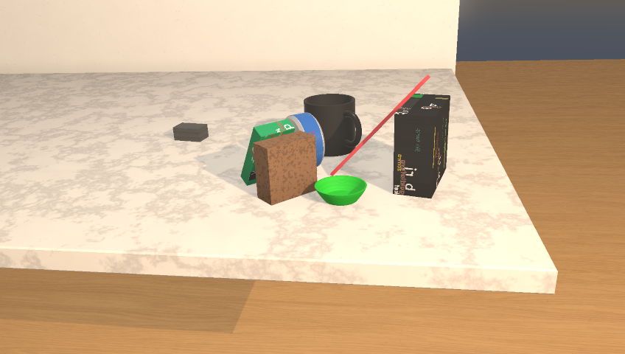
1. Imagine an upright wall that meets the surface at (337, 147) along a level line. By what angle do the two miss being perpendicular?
Roughly 90 deg.
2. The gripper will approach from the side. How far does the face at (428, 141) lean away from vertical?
Roughly 0 deg.
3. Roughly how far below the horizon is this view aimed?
Roughly 22 deg.
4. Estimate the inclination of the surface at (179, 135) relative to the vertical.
Roughly 0 deg.
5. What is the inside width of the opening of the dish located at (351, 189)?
Roughly 6.6 cm.
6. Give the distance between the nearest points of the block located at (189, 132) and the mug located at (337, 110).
Roughly 20.1 cm.
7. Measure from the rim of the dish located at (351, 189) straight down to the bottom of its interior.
Roughly 1.7 cm.
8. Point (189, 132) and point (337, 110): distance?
Roughly 29.4 cm.
